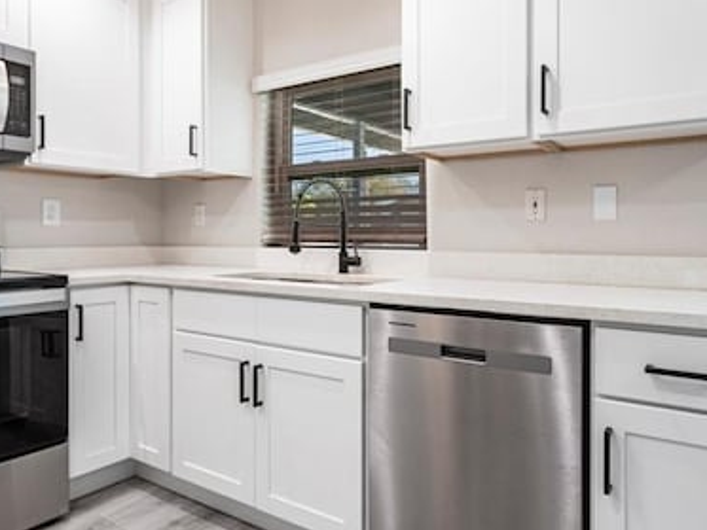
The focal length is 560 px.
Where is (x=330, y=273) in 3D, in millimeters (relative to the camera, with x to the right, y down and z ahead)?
(-106, 35, 2537)

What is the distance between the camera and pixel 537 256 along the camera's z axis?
197 cm

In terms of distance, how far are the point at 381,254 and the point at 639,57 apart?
121cm

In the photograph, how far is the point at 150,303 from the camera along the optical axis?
2.29m

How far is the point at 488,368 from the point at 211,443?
1163mm

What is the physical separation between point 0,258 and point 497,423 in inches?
86.5

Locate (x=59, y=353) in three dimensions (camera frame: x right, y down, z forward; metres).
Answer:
(-1.10, 0.33, 2.09)

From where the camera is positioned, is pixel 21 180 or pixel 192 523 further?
pixel 21 180

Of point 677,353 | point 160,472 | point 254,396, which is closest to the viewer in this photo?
point 677,353

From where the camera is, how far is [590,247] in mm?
1886

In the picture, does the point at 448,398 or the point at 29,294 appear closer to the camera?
the point at 448,398

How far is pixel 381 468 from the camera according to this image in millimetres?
1682

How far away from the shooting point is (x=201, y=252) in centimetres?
301

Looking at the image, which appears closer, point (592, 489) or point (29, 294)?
point (592, 489)

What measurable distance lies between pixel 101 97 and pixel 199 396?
4.77 feet

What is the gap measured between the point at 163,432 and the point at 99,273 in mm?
722

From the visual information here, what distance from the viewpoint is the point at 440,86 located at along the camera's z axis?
6.02ft

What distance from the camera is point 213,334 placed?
209 centimetres

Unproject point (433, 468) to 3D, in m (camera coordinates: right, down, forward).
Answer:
(0.22, 0.56, 1.58)

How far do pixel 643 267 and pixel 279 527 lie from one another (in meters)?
1.51

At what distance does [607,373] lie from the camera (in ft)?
4.37

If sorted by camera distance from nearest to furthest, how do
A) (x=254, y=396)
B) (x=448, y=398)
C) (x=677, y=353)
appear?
(x=677, y=353) → (x=448, y=398) → (x=254, y=396)

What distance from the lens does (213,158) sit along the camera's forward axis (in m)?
2.59
